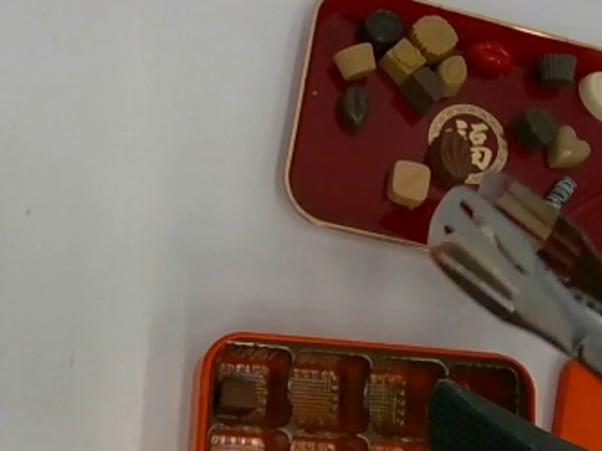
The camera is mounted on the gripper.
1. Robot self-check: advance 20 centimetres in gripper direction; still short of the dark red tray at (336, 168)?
yes
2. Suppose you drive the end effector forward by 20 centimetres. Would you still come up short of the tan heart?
yes
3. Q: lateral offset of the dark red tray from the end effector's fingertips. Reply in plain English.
Best guess: 7.5 centimetres to the right.
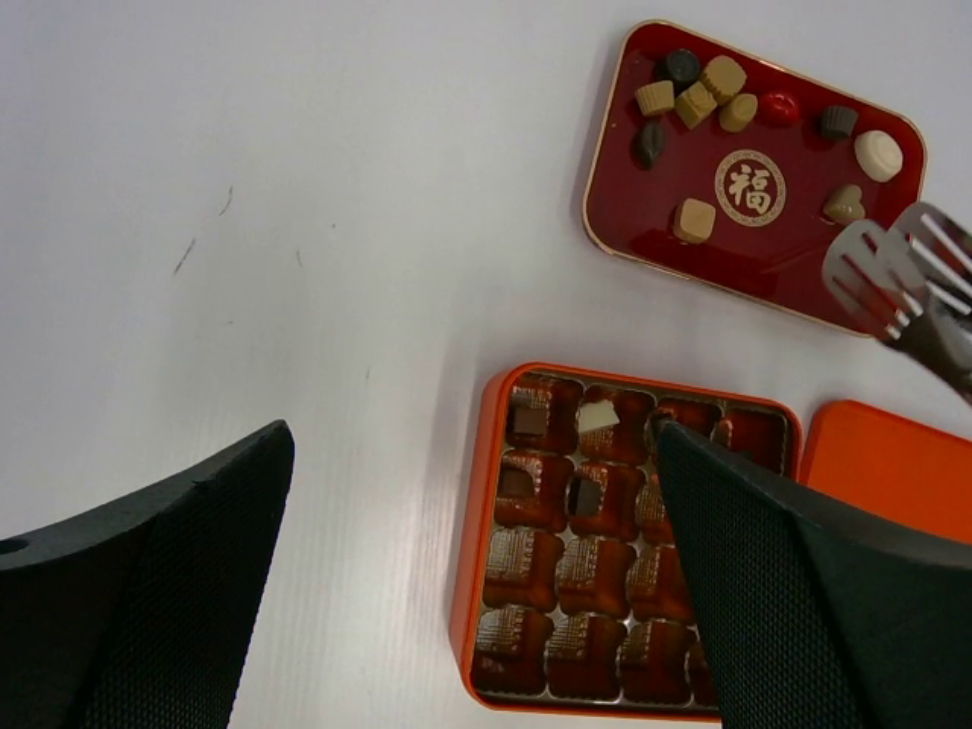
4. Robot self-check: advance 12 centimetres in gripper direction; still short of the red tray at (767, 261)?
yes
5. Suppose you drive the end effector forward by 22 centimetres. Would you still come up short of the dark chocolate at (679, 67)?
yes
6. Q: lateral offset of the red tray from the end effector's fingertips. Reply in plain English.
Best guess: 19.8 centimetres to the right.
